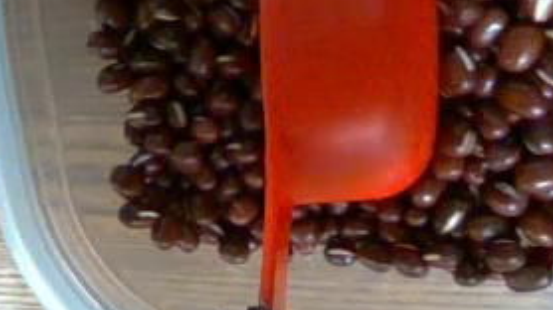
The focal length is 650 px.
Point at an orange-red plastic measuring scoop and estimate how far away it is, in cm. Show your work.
Location: (347, 10)
Edge pixels: (266, 112), (435, 111)
Size in the image = sqrt((435 - 266)**2 + (112 - 111)**2) = 169 px
Physical size ~ 2.8 cm
Depth = focal length * physical size / size in the image = 650 * 2.8 / 169 = 10.8 cm
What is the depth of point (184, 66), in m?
0.123
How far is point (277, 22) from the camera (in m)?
0.102
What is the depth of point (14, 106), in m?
0.110
